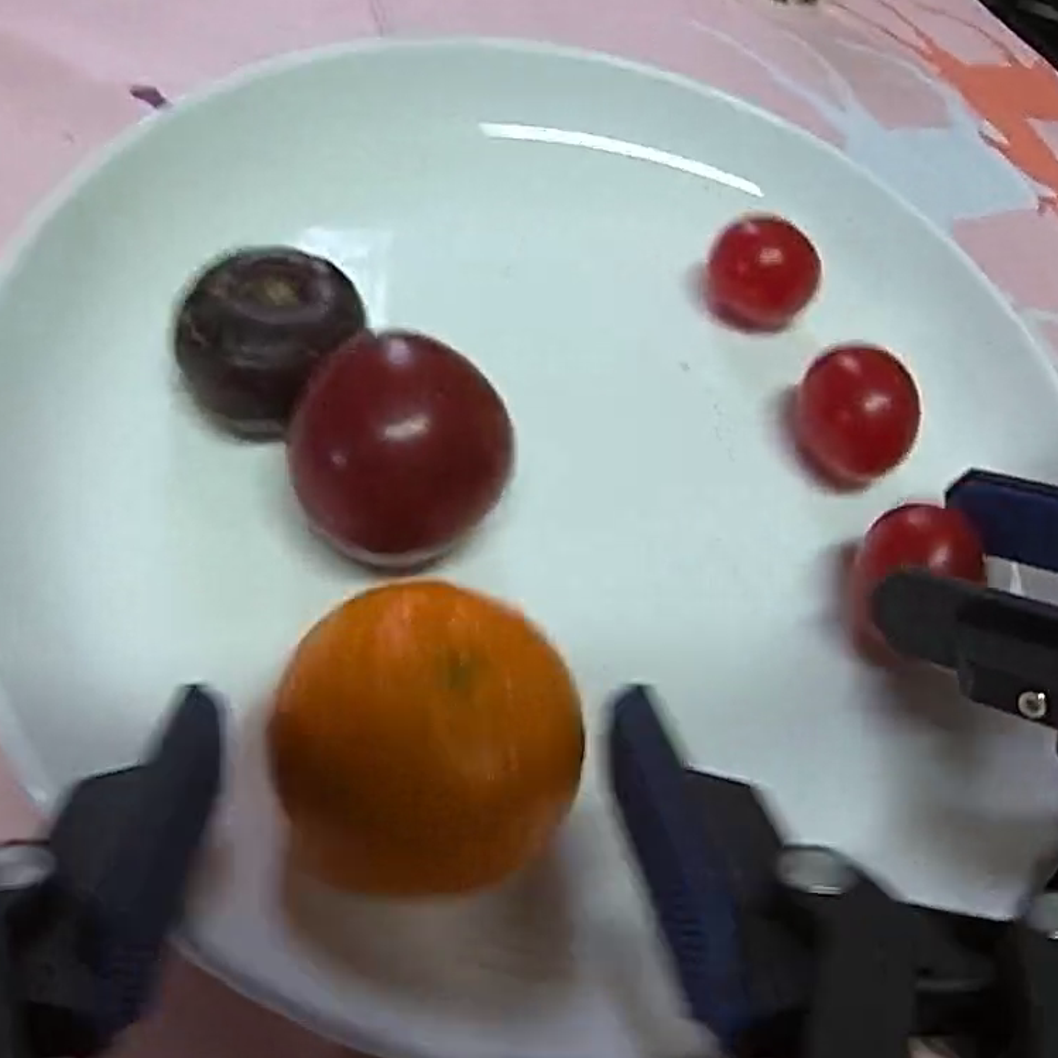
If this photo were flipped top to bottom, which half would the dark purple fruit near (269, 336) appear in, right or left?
Left.

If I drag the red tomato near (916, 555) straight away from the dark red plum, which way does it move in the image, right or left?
Right.

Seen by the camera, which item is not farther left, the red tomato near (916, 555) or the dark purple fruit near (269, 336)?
The red tomato.

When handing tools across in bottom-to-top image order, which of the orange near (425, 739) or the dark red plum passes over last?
The dark red plum.

